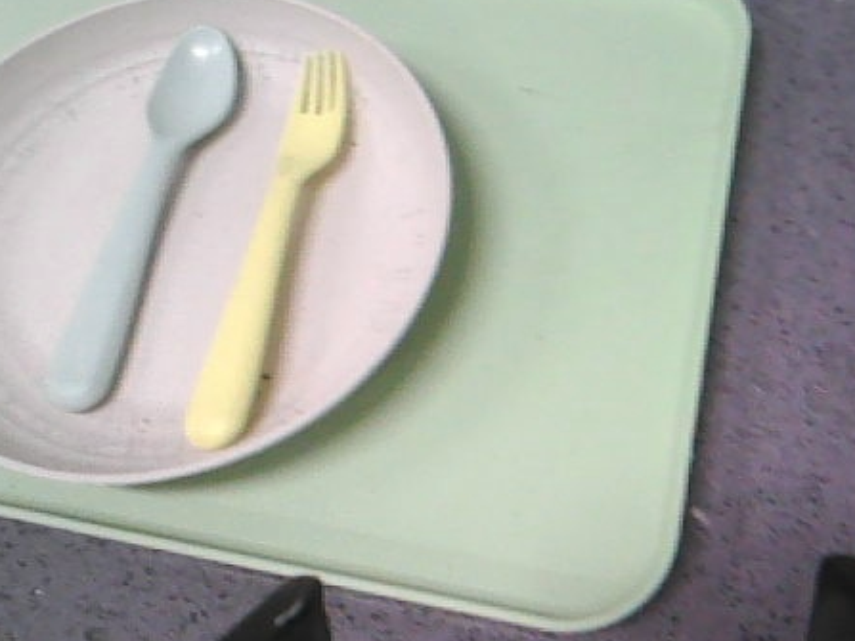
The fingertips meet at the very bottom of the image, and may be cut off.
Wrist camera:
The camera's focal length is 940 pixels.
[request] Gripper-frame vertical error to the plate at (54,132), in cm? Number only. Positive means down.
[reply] -3.1
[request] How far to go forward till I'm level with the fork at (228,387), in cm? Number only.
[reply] 19.0
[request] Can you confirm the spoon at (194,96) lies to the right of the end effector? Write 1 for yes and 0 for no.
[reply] 0
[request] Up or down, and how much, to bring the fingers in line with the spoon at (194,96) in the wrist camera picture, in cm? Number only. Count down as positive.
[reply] -4.5
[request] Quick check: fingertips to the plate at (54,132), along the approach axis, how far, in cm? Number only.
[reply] 27.6
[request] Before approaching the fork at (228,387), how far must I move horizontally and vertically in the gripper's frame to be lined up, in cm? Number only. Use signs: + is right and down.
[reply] (-11.4, 4.0)
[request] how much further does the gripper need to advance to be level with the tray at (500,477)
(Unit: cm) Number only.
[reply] 17.8
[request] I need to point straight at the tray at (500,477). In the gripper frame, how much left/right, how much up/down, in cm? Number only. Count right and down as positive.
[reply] (-2.5, 6.7)
